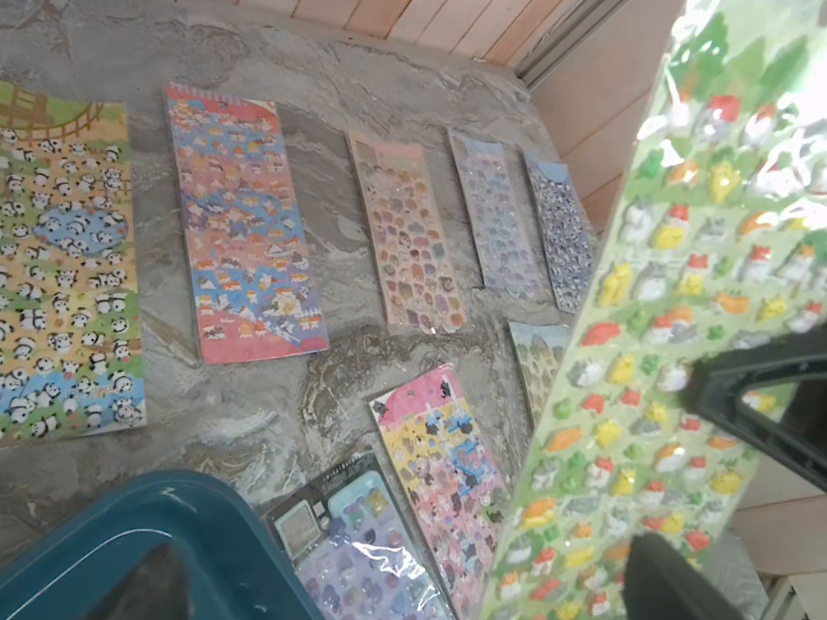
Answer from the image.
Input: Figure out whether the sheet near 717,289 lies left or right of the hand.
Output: right
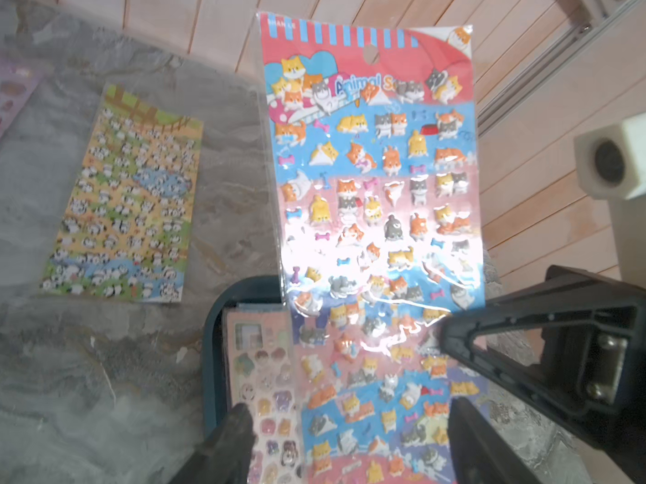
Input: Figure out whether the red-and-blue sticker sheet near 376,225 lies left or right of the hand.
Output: right
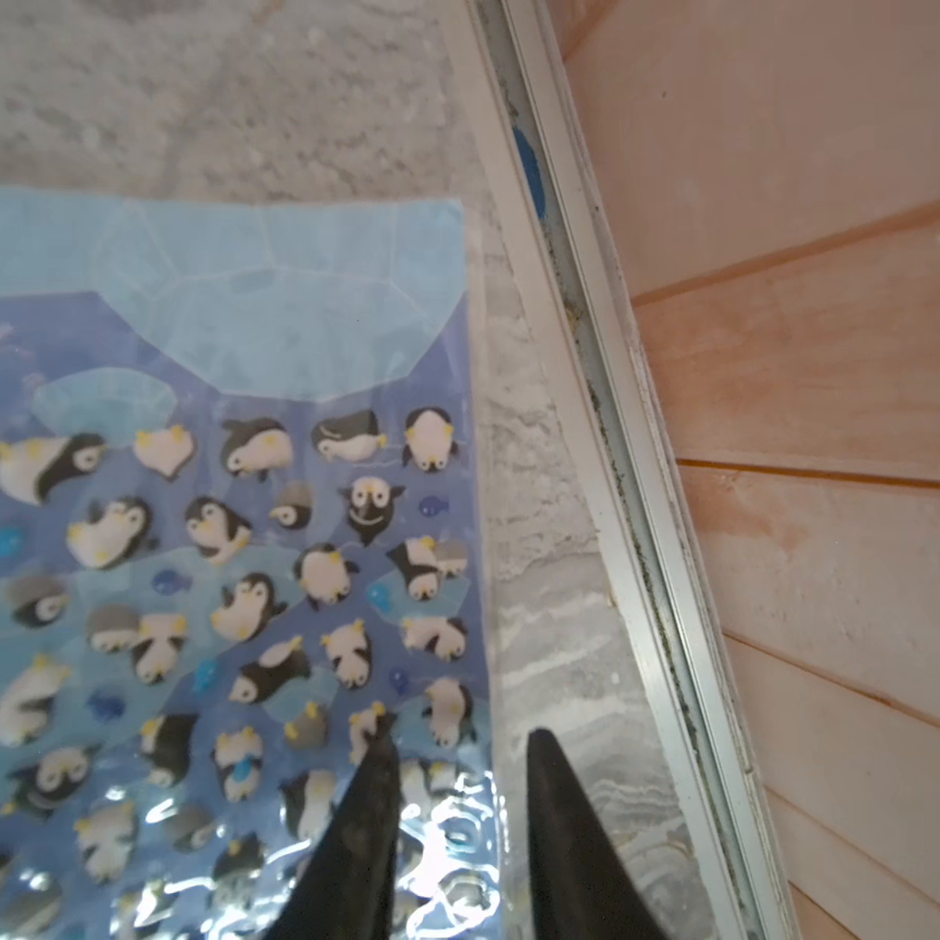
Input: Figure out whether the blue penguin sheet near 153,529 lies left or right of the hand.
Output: left
